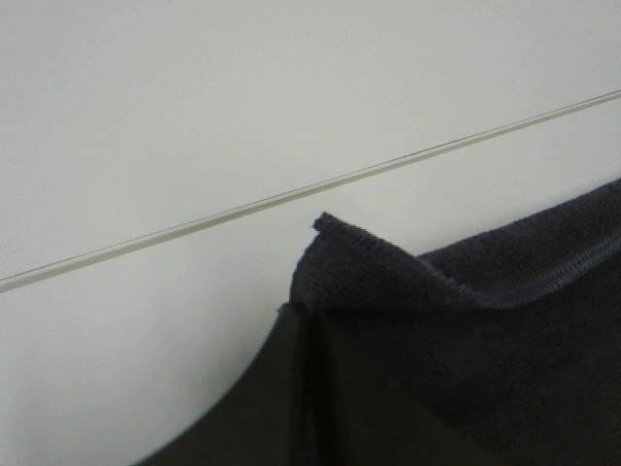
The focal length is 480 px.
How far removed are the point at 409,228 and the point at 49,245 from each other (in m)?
0.144

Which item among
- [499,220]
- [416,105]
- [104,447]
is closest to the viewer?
[104,447]

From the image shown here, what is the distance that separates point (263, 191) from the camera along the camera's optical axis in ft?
0.681

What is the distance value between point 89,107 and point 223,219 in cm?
10.4

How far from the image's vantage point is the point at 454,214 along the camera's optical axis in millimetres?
199

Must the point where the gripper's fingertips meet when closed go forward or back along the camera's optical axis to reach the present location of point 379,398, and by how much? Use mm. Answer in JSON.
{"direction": "back", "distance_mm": 45}

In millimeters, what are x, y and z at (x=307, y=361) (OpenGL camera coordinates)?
(0, -31, -100)

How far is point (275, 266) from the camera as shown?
0.185m

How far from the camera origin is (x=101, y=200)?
206 mm

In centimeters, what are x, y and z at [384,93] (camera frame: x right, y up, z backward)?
(3.9, 6.1, -24.6)

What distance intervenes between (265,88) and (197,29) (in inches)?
2.76

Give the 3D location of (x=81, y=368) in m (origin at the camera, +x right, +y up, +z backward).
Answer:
(-0.076, -0.052, -0.162)

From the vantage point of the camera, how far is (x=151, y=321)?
0.562ft

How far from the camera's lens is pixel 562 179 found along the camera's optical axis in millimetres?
209

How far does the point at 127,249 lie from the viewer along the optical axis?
19.1 centimetres

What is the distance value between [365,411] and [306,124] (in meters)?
0.177

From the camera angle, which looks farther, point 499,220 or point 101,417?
point 499,220

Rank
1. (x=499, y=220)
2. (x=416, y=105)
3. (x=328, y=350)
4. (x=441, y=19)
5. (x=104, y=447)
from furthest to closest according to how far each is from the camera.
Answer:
(x=441, y=19), (x=416, y=105), (x=499, y=220), (x=104, y=447), (x=328, y=350)

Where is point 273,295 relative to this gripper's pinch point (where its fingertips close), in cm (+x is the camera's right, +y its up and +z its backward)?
(-1.3, 0.1, -5.6)

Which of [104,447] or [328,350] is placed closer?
[328,350]

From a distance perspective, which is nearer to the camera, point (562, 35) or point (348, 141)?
point (348, 141)

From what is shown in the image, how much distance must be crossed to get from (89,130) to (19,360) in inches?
4.46

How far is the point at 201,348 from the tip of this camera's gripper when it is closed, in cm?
6.0

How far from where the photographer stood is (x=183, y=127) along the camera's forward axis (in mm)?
233

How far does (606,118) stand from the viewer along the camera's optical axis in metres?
0.232

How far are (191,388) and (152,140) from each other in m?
0.121

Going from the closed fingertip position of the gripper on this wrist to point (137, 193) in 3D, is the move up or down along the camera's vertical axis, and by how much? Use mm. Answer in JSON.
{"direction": "up", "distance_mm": 40}
